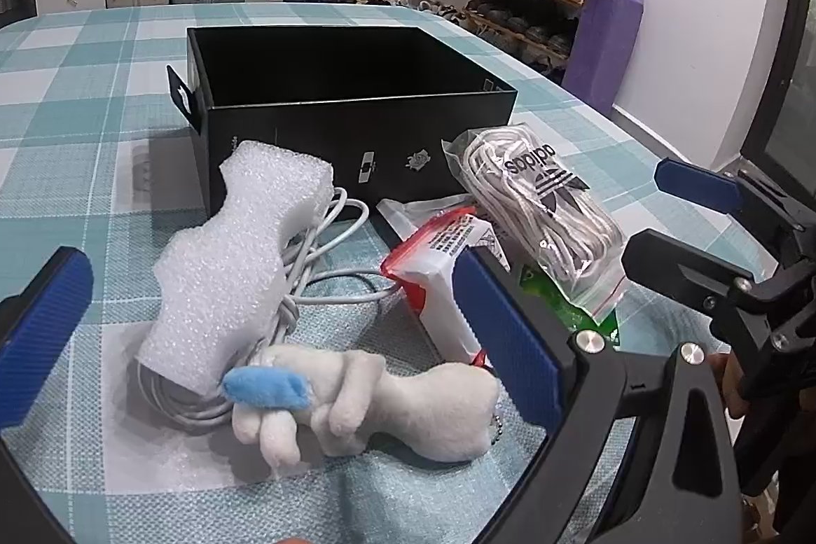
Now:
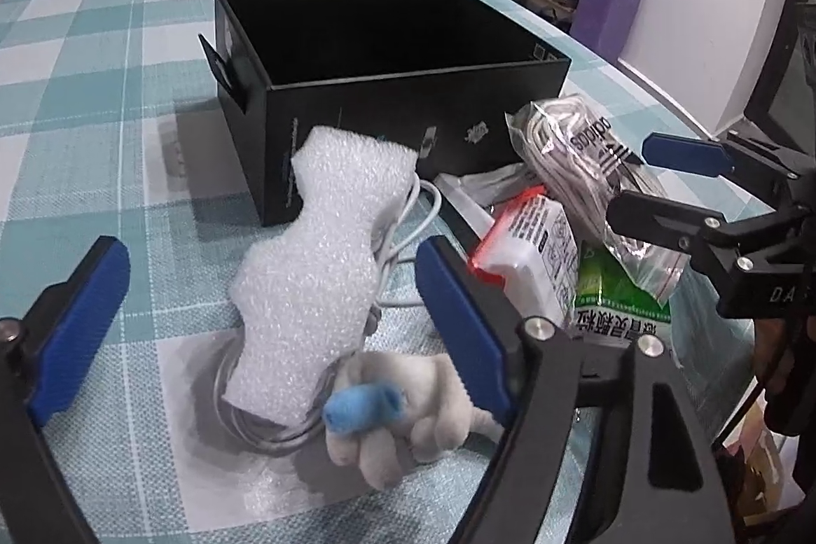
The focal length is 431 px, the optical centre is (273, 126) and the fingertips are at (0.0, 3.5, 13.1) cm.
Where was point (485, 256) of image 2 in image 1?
[399, 264]
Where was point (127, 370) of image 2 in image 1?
[74, 347]
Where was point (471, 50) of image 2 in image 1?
[421, 84]
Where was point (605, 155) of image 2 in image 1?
[544, 178]
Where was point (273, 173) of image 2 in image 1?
[216, 186]
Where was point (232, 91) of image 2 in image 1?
[190, 115]
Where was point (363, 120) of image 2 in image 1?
[300, 141]
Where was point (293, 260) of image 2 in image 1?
[208, 246]
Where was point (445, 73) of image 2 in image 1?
[384, 100]
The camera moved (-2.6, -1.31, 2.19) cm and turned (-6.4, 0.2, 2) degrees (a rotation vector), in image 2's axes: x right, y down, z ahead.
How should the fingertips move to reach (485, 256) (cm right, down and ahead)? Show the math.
Same point in image 1: (399, 264)
Lens distortion: too large to triangulate
Estimated depth ≈ 13.3 cm
Right of the camera ≈ 7.4 cm
Down from the camera ≈ 4.6 cm
From the fingertips = (right, down, depth) - fingertips = (7.4, 4.6, 13.3) - (0.0, 3.5, 13.1) = (7.4, 1.1, 0.2) cm
Between the fingers? no
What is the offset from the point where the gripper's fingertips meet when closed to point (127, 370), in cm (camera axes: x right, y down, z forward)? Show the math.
Same point in image 1: (74, 347)
Lens distortion: noticeable, but triangulation still works here
Corrected for the turn = (74, 347) rotated by (6.4, -0.2, -2) degrees = (89, 296)
Shift in y = 296 - 370 = -74 px
Pixels from centre = 296 - 126 = 170 px
Depth = (focal length * move down - pixels from centre * move ahead) / shift = (431 * (-1.31) - 170 * 2.19) / (-74) = (-564.61 - 372.3) / (-74) = -936.91 / (-74) = 12.7 cm
Right of the camera ≈ -5.1 cm
Down from the camera ≈ 8.5 cm
From the fingertips = (right, down, depth) - fingertips = (-5.1, 8.5, 12.7) - (0.0, 3.5, 13.1) = (-5.1, 5.0, -0.4) cm
Between the fingers? no
